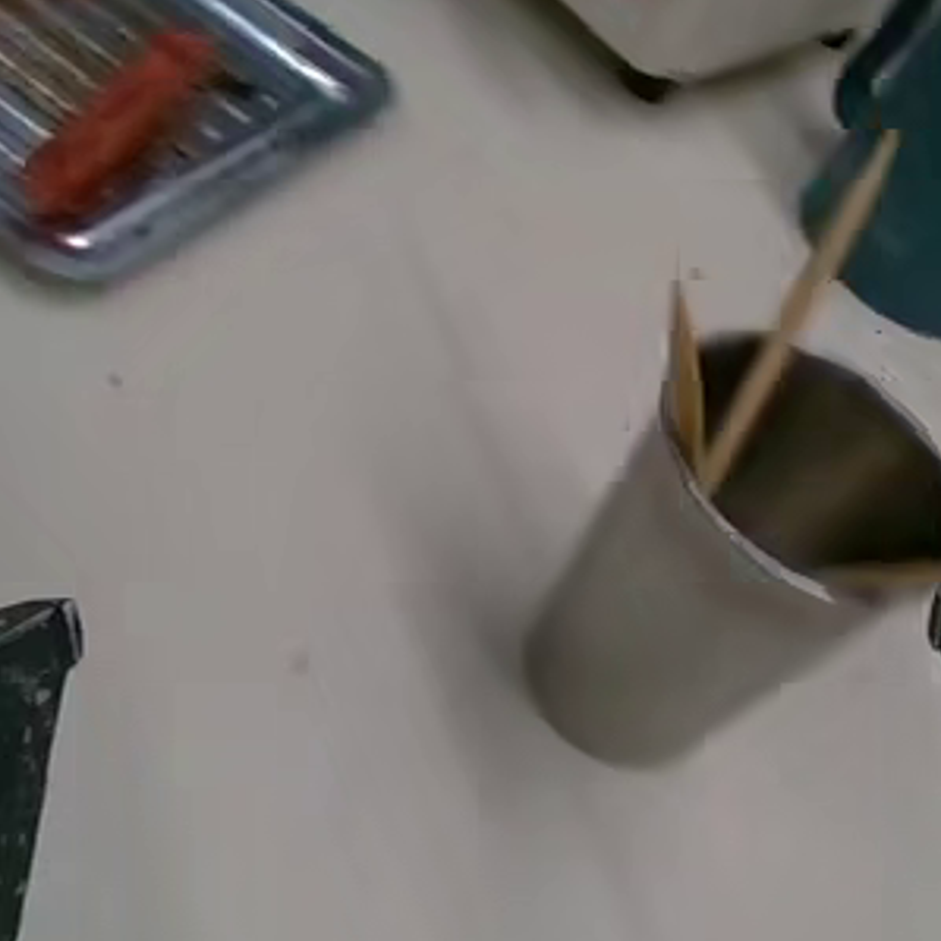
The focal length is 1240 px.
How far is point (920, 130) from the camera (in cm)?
39.3
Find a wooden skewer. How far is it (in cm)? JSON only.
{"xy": [725, 435], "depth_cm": 24.0}
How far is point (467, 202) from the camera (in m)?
0.385
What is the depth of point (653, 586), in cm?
23.9
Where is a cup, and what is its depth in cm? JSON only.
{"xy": [690, 602], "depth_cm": 23.1}
